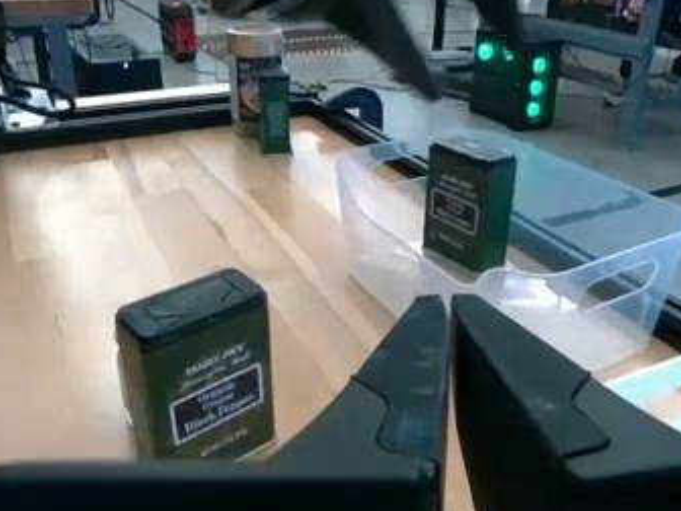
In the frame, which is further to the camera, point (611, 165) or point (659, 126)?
point (659, 126)

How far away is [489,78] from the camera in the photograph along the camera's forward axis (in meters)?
3.607

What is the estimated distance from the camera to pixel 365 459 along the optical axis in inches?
2.28

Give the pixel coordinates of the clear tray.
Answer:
[600, 252]

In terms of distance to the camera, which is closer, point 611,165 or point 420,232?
point 420,232

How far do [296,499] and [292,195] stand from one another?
553 millimetres

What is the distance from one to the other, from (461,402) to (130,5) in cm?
508.8

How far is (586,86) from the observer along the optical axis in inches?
171.66

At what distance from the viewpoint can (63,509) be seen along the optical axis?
0.119 ft

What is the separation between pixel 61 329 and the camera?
40.1 cm

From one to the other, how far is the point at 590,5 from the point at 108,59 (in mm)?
2516

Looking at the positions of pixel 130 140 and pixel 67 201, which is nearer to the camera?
pixel 67 201

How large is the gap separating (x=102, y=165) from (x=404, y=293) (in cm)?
38.4

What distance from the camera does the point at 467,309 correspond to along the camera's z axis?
0.322 ft

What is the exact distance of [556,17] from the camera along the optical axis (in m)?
3.529

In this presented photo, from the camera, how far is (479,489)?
8.6 centimetres

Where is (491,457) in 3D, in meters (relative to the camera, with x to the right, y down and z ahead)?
(0.018, 0.024, 0.079)

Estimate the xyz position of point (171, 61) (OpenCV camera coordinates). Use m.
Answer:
(-1.114, -1.285, 4.338)
